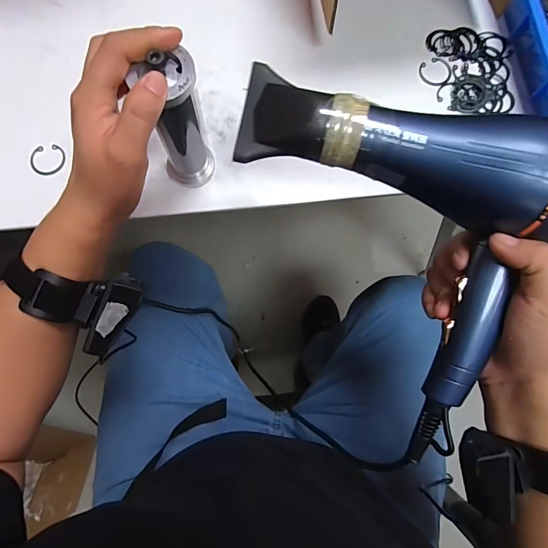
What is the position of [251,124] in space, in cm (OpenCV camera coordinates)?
(-1.6, -10.6, 26.0)

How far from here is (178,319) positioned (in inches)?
21.43

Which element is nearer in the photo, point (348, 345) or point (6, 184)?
point (6, 184)

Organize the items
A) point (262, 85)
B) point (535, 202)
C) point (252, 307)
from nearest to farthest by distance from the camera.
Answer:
point (535, 202), point (262, 85), point (252, 307)

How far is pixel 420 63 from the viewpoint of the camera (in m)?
0.42

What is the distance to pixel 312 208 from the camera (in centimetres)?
111.7

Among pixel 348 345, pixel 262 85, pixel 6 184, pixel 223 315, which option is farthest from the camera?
pixel 223 315

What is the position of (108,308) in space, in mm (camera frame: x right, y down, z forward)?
(-135, 29, 295)

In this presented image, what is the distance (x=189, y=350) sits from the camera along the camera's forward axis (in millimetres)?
532

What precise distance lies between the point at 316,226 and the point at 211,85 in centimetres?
74.5

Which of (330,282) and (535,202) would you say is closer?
(535,202)

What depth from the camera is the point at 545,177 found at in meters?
0.23

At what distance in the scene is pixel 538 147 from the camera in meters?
0.23

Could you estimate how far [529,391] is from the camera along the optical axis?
0.26 metres

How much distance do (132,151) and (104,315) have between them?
135mm

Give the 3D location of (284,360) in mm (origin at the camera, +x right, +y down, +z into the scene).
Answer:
(28, 248, 1048)

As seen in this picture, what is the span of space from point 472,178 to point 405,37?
27.6 cm

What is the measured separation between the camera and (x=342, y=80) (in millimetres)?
409

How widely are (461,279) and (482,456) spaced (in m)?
0.13

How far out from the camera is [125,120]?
23.3 cm

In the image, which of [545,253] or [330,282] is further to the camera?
[330,282]

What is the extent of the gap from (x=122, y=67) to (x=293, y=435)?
45.4 centimetres

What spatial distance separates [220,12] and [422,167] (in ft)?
1.11
